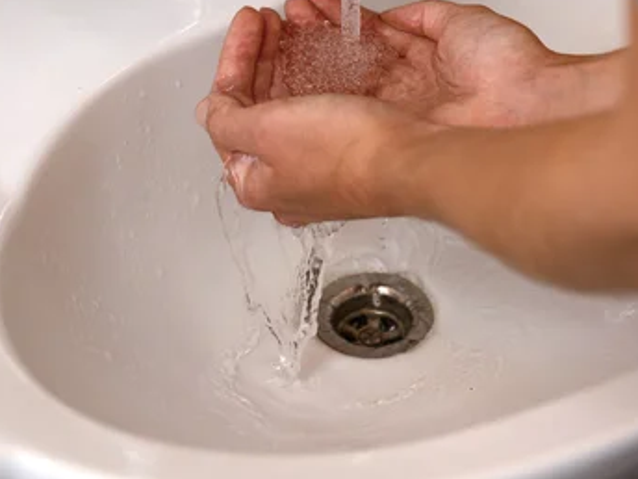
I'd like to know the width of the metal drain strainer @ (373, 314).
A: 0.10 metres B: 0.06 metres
B

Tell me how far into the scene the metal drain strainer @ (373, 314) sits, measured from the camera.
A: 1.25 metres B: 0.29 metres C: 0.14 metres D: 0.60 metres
A

